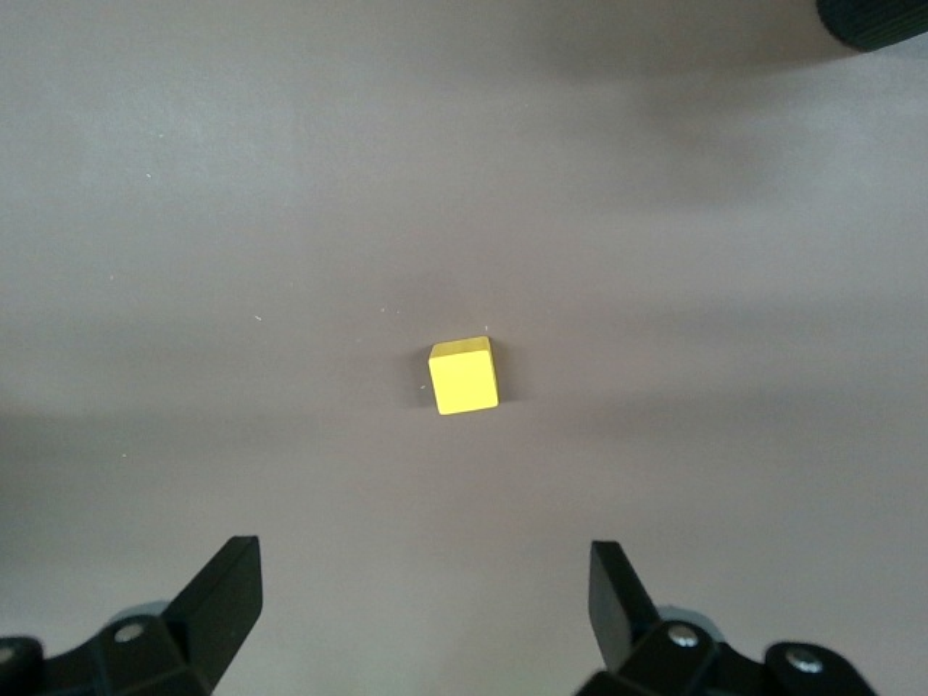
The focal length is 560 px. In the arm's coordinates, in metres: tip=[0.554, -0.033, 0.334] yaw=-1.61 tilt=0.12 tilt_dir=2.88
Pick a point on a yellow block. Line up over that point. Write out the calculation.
Yellow block: pixel (458, 363)
Where the gripper would land: (461, 330)
Gap right in the image ~ -0.001 m
Gap up in the image ~ -0.016 m
Image right, in the arm's axes = (cos(yaw), sin(yaw)) = (cos(-1.61), sin(-1.61)) = (-0.039, -0.999)
Image up, in the arm's axes = (-sin(yaw), cos(yaw)) = (0.999, -0.039)
Move = gap right * image right + gap up * image up = -0.001 * (-0.039, -0.999) + (-0.016) * (0.999, -0.039) = (-0.016, 0.002) m
Goal = tip + move = (0.554, -0.033) + (-0.016, 0.002) = (0.538, -0.031) m
Length of the move = sqrt((-0.016)**2 + 0.002**2) = 0.016 m
Already lined up (within 0.02 m)? 0.016 < 0.02, so yes
